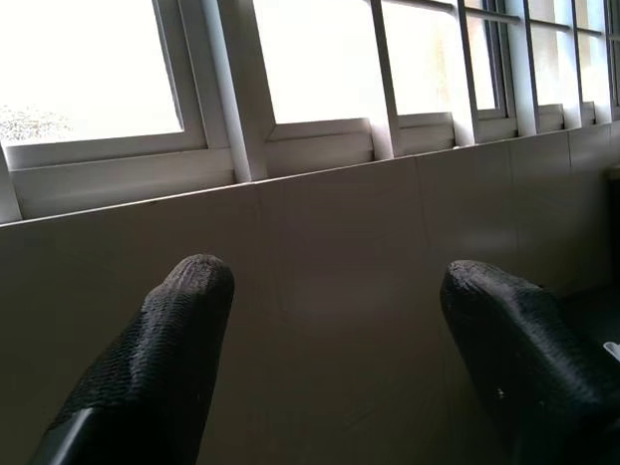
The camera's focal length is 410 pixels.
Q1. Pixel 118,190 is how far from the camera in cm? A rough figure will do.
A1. 34 cm

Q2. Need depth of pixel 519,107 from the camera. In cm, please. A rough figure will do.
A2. 73 cm

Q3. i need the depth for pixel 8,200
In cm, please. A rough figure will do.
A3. 27 cm

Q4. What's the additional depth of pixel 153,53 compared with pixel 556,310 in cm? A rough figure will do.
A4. 30 cm

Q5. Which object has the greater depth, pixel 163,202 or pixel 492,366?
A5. Pixel 163,202

